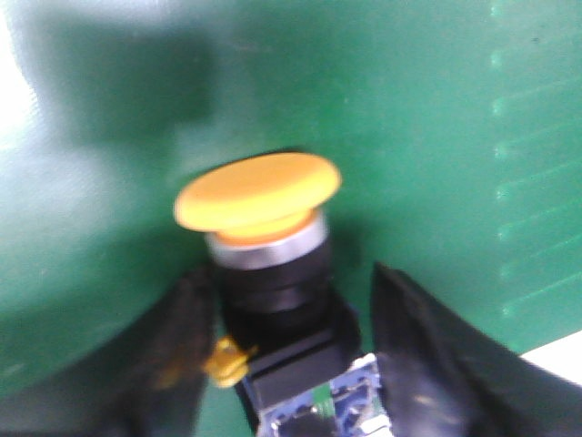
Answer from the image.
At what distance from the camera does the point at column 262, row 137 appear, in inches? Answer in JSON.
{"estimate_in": 5.0}
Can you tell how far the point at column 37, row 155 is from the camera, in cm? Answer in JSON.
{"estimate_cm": 11.0}
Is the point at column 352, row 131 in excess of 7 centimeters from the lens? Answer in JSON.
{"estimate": true}
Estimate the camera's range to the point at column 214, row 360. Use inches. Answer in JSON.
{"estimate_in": 4.4}
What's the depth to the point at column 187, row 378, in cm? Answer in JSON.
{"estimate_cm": 9.9}
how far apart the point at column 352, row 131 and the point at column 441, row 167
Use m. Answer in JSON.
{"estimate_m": 0.035}
